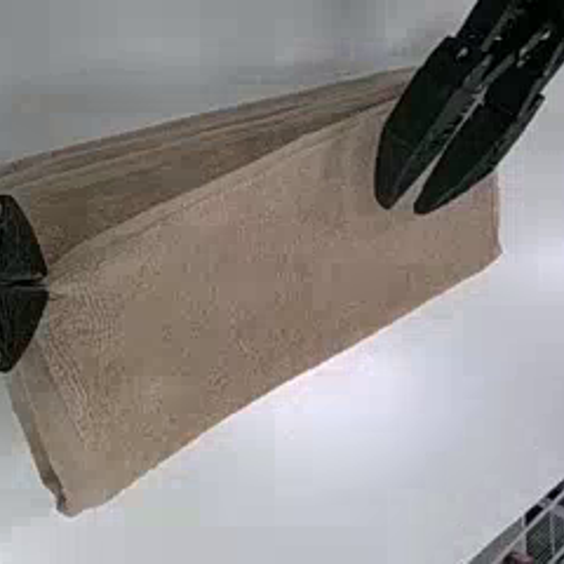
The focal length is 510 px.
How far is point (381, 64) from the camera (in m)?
0.362
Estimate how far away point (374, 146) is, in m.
0.346
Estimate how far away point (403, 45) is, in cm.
36.8
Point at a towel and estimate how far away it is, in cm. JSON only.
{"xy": [240, 283], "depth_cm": 32.0}
